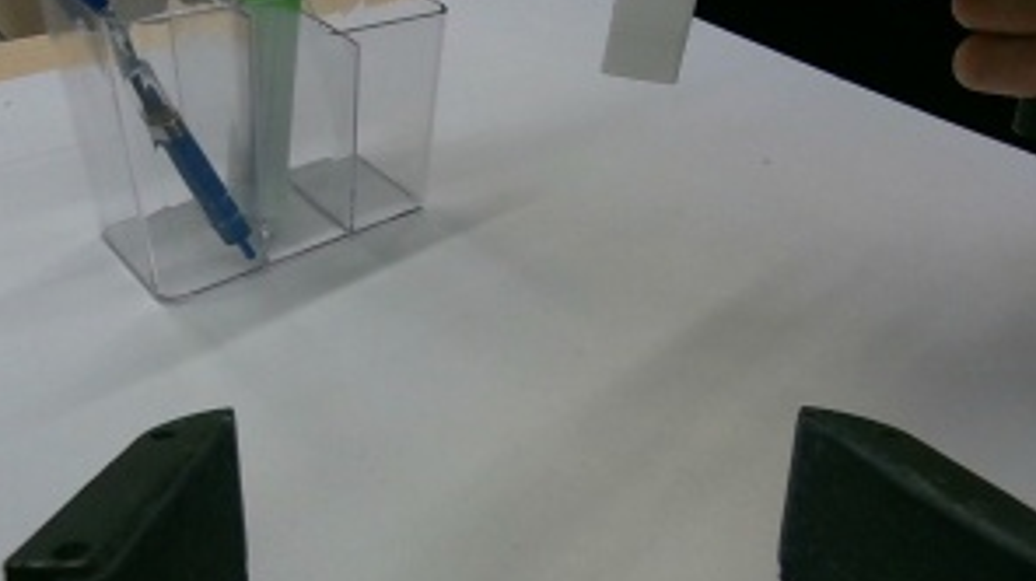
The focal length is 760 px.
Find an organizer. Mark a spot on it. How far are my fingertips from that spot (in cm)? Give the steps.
Where the fingertips would meet: at (519, 449), depth ≈ 11.4 cm
Organizer: at (299, 75), depth ≈ 25.5 cm
Forward = object depth − fingertip depth = 25.5 − 11.4 = 14.1 cm
Right of the fingertips ≈ -6.2 cm
Down from the fingertips ≈ -11.6 cm
Straight-line distance = √(forward² + right² + down²) = √(14.1² + (-6.2)² + (-11.6)²) = 19.3 cm
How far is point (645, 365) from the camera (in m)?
0.29
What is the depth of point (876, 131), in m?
0.47
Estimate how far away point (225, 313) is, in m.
0.28
